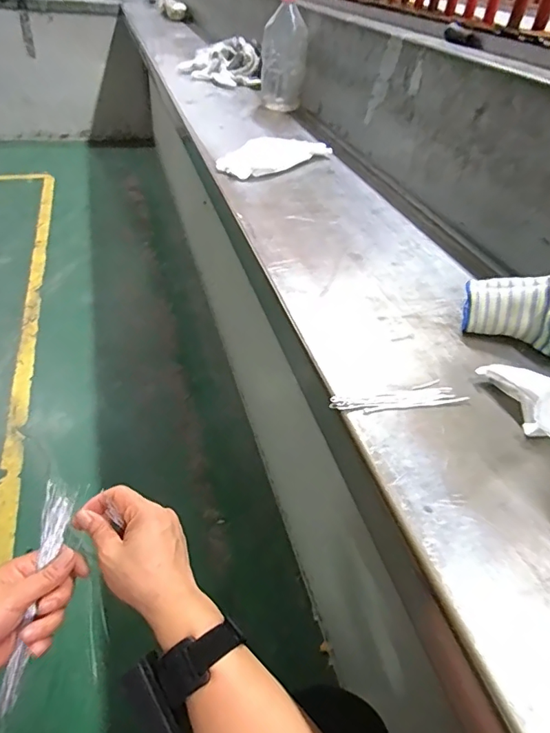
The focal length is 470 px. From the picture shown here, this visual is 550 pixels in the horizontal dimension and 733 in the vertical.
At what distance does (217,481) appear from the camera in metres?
1.08

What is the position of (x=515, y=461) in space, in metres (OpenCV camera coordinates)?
(0.171, 0.068, 0.338)

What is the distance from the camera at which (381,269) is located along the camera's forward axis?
53.2 cm

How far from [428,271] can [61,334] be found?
1.19 m

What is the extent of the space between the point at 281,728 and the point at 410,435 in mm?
223

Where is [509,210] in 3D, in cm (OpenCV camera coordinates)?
(25.9, -17.3, 52.8)

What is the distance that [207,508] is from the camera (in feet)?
3.39

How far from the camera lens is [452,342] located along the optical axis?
0.44 m

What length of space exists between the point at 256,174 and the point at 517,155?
362 mm

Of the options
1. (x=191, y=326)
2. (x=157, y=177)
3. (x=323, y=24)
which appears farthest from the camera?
(x=157, y=177)

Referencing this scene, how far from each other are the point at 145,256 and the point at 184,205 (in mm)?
623

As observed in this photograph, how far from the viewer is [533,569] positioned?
0.28 meters

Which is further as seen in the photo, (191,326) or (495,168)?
(191,326)

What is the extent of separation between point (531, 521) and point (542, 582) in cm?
4.0

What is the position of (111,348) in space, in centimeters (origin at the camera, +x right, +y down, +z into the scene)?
(-48.0, -5.1, 138.2)

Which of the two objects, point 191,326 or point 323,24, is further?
point 191,326

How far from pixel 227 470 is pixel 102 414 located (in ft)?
1.25

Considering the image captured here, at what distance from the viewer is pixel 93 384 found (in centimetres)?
129.7

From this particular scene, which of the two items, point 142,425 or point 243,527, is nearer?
point 243,527

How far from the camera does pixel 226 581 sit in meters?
0.92

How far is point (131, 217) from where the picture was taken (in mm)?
1981

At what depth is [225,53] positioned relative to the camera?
1216 mm

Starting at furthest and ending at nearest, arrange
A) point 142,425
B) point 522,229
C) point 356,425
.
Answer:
point 142,425 > point 522,229 > point 356,425
